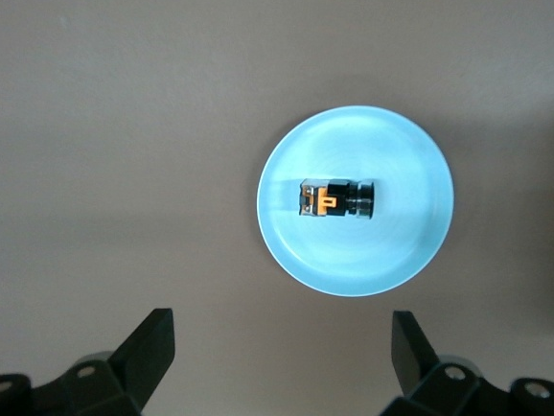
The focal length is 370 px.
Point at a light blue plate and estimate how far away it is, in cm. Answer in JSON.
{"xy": [339, 255], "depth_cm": 37.7}
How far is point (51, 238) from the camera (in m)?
0.373
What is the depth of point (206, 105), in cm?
34.9
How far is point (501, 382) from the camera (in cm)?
41.4
